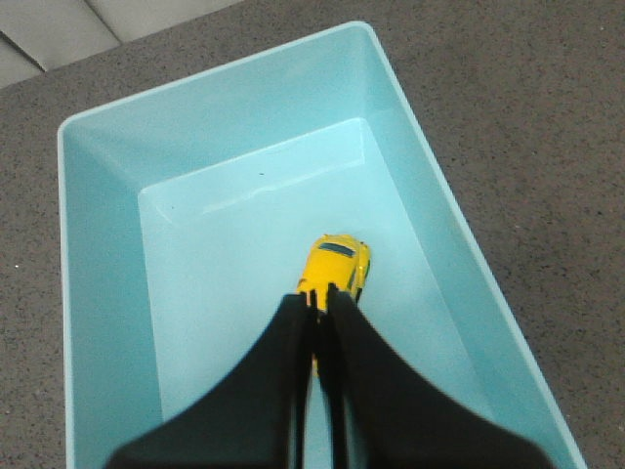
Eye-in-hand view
[request] quick q: the blue box at <99, 323> under 200 millimeters from the cam? Format: JSON
[reply] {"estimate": false}
[request] how far away is the point at <357, 49> from the blue box at <99, 323>
(Unit: millimeters) Format: JSON
[reply] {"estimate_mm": 263}
[request] I'd like the distance from the camera to the yellow beetle at <341, 265>. (Unit: millimeters) Format: JSON
[reply] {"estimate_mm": 336}
[request] what is distance between the point at <8, 273> and the yellow beetle at <341, 265>
(Unit: millimeters) Format: JSON
[reply] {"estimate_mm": 307}
[request] the depth at the point at <116, 307>, in millimeters? Format: JSON
[reply] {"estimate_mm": 335}
[request] The point at <237, 99> is how far from the camera, in millimeters? Format: JSON
[reply] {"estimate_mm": 374}
[request] Tell me the distance between the point at <136, 77> and the point at <116, 307>. (Unit: millimeters) Format: JSON
[reply] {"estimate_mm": 276}
